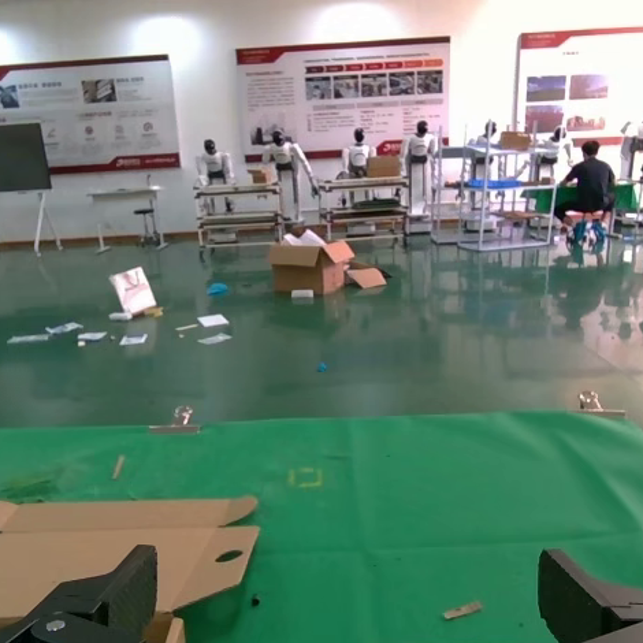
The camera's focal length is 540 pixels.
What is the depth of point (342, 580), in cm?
47.0
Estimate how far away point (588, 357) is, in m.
3.28
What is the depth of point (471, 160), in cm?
621.9
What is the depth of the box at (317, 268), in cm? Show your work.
Real span ≈ 58.3 cm
Endpoints: (273, 270), (344, 267)
Span in pixels = sqrt((344 - 273)^2 + (270 - 267)^2) = 71 px
Distance = focal length * real span / span in pixels = 540 * 58.3 / 71 = 443.4 cm
